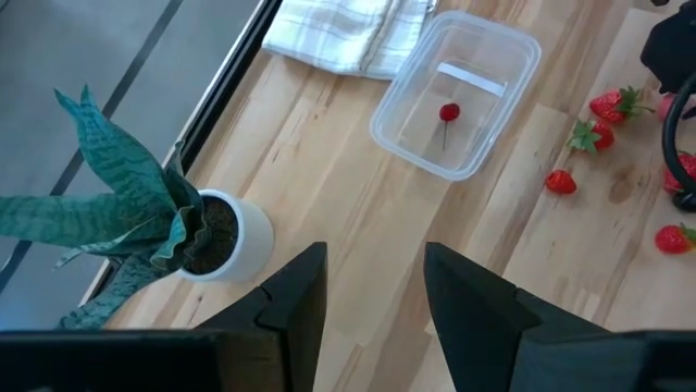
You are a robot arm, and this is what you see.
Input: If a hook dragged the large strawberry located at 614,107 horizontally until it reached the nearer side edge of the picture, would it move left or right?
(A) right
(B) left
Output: A
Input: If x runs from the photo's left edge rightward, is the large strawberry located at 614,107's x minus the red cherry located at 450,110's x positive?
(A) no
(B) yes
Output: B
